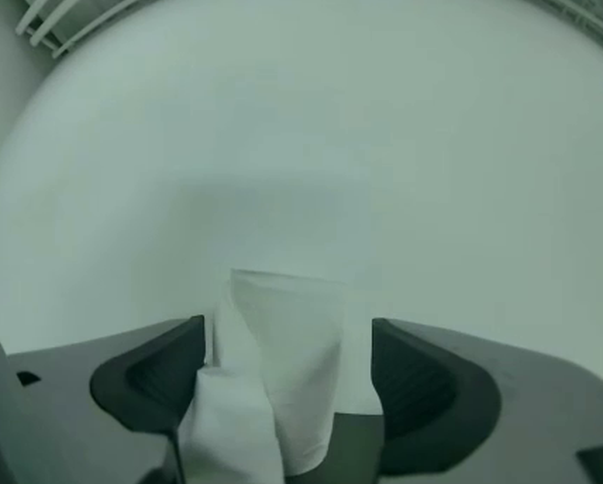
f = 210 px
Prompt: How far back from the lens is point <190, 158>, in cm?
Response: 22cm

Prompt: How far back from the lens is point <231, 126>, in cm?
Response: 23cm

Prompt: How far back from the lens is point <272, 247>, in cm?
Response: 19cm

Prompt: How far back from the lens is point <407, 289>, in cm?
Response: 17cm

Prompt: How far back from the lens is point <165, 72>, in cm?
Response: 29cm

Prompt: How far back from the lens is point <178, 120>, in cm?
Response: 24cm

